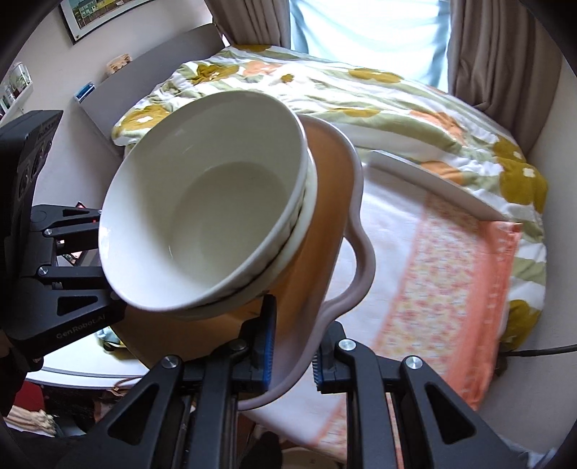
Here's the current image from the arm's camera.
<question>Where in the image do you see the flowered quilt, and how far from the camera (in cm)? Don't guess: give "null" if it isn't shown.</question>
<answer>(360,87), 74 cm</answer>
